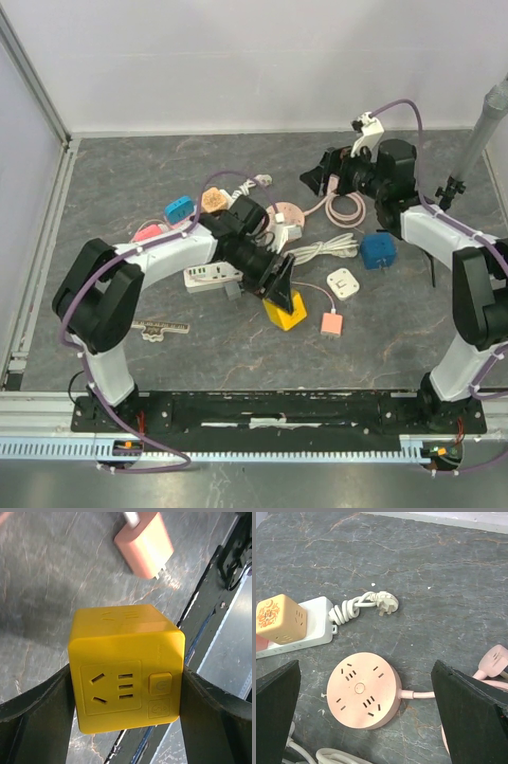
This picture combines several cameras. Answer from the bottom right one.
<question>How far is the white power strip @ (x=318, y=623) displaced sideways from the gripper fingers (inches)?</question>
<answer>Left: 3.1 in</answer>
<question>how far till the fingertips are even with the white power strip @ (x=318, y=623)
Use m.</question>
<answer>Approx. 0.171 m</answer>
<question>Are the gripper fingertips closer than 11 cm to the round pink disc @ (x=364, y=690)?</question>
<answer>No</answer>
